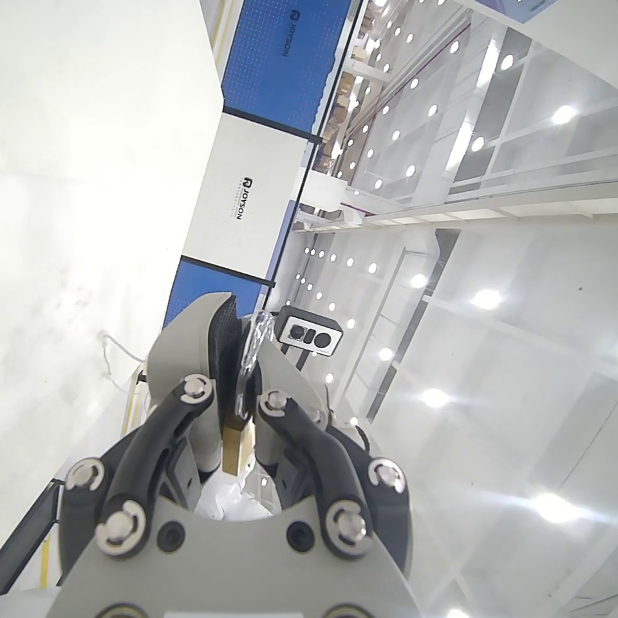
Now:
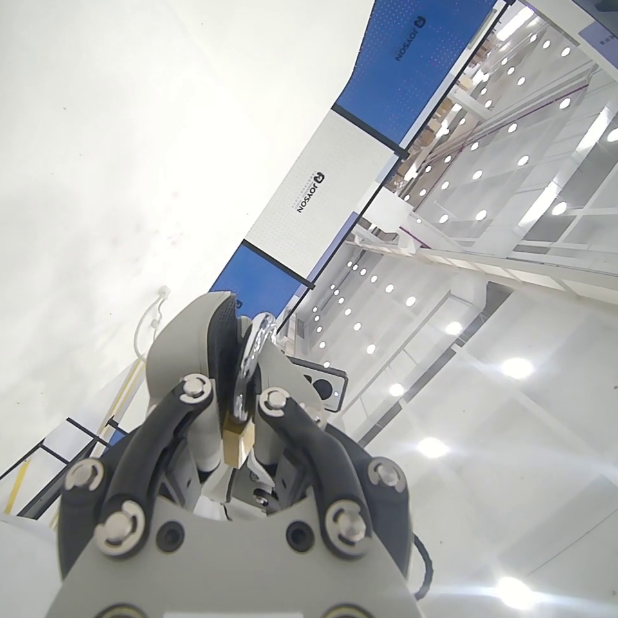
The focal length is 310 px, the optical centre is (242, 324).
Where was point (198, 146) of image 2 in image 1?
[68, 230]
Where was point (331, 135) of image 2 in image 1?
[246, 140]
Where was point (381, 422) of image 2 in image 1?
[382, 389]
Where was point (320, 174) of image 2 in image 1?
[247, 179]
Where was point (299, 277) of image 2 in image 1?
[256, 278]
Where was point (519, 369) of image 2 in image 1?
[489, 300]
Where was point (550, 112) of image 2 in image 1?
[444, 59]
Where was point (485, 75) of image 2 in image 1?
[375, 42]
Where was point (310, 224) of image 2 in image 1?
[253, 226]
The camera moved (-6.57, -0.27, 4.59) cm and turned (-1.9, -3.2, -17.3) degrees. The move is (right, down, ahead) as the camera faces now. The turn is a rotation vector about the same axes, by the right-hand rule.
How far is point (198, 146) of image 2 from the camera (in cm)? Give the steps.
Match in image 1: (68, 230)
Lens distortion: small
Corrected for the turn = (68, 230) rotated by (1.9, 3.2, 17.3) degrees = (124, 177)
Parallax in x = 124 - 198 = -74 px
Pixels from centre = 124 - 242 = -118 px
Depth = (focal length · move right - pixels from centre · move ahead) / parallax = (310 · (-6.57) - (-118) · 4.59) / (-74) = (-2036.7 - (-541.62)) / (-74) = -1495.08 / (-74) = 20.2 cm
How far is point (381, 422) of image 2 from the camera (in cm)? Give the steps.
Match in image 1: (382, 389)
Lens distortion: small
Corrected for the turn = (382, 389) rotated by (1.9, 3.2, 17.3) degrees = (377, 422)
Parallax in x = 377 - 381 = -4 px, too small to triangulate
Depth by eye ≈ 575.6 cm
